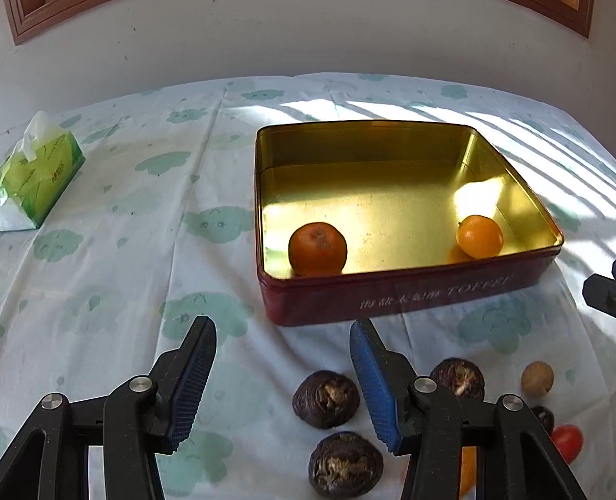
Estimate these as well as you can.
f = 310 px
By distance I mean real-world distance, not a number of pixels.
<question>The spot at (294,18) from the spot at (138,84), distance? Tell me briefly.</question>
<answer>Somewhere around 15.3 in.</answer>
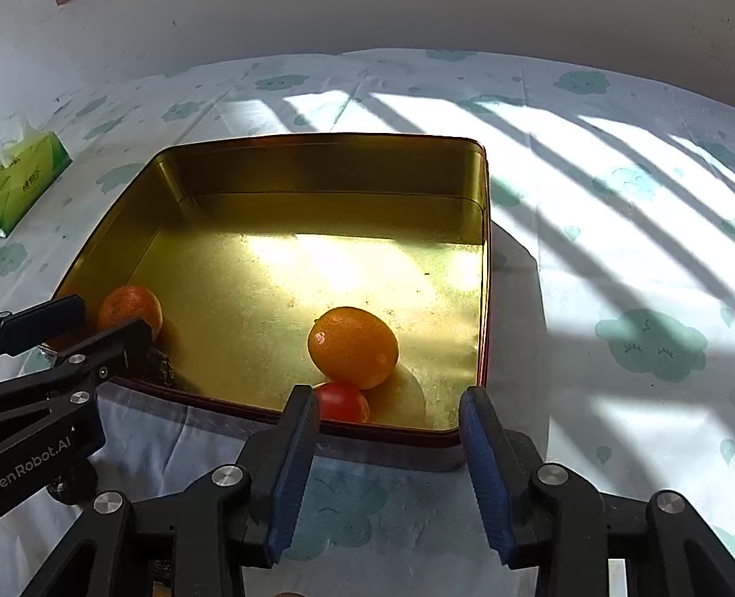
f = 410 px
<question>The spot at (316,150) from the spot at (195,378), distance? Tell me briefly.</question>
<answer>Somewhere around 6.3 in.</answer>
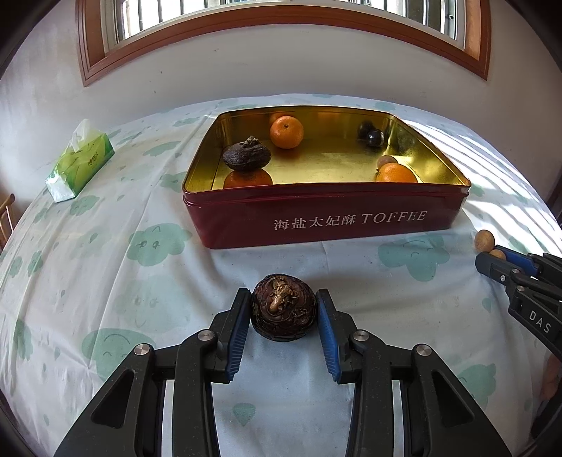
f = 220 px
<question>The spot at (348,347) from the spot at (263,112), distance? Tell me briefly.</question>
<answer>Somewhere around 10.4 in.</answer>
